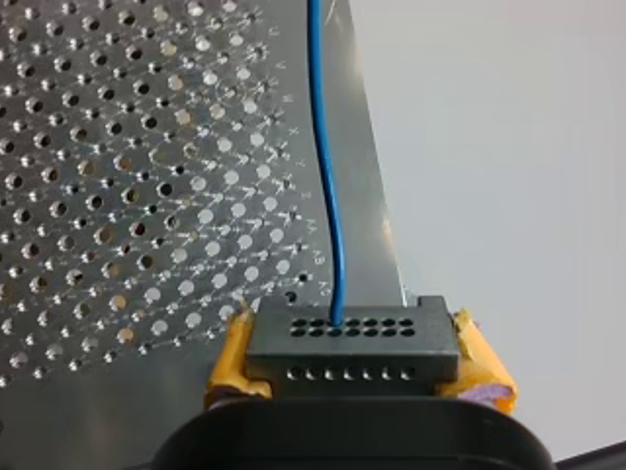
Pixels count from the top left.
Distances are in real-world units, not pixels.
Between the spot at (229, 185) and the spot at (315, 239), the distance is 6.3 centimetres.
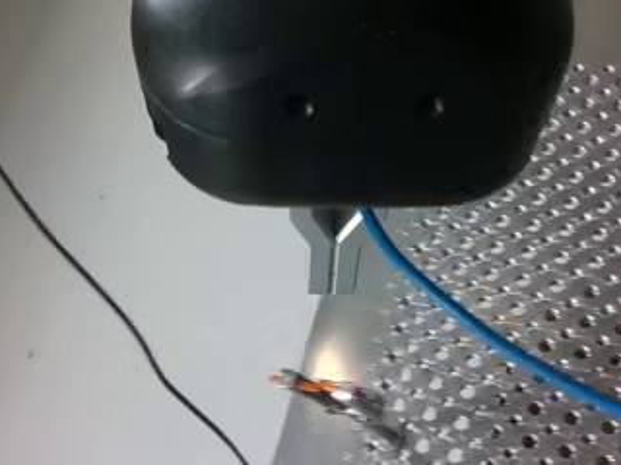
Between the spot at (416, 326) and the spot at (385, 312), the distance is 2.4 centimetres.
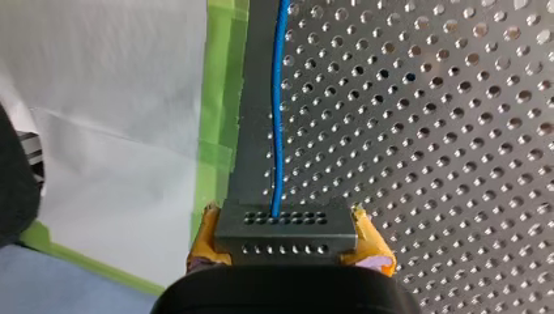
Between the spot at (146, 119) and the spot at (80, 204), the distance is 18.6 centimetres.
